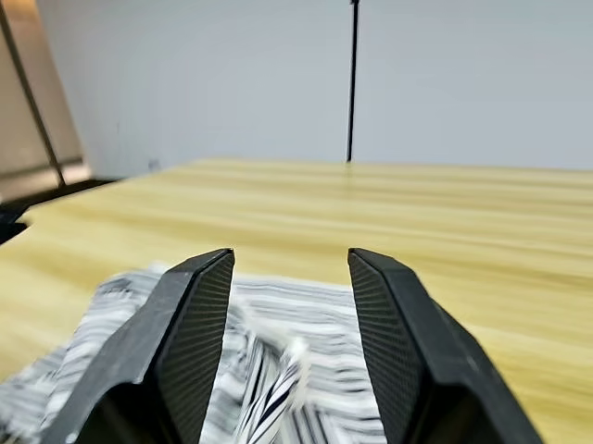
Query: In this picture, how far from the camera is the point at column 502, row 267? Use a full sentence.
Result: The estimated depth of the point at column 502, row 267 from the camera is 32.4 cm.
Query: The point at column 404, row 289 and the point at column 252, row 344: which of them is farther from the lens? Use a full sentence.
Result: Depth comparison of the point at column 404, row 289 and the point at column 252, row 344: the farther is the point at column 252, row 344.
Query: Which of the point at column 208, row 270 and the point at column 131, row 277 is at the greater distance from the camera? Use a full sentence.
Result: Of the point at column 208, row 270 and the point at column 131, row 277, the one sitting further away is the point at column 131, row 277.
Query: quick q: the point at column 183, row 367 under 10 cm from the cam?
Result: Yes.
Query: Depth estimate for the point at column 296, row 298, please. Use a full sentence.
Result: The range from the camera to the point at column 296, row 298 is 28.8 cm.
Query: Checking: how far is the point at column 208, row 270 from the point at column 183, row 367? Use a full sentence.
Result: The direct distance between the point at column 208, row 270 and the point at column 183, row 367 works out to 2.5 cm.
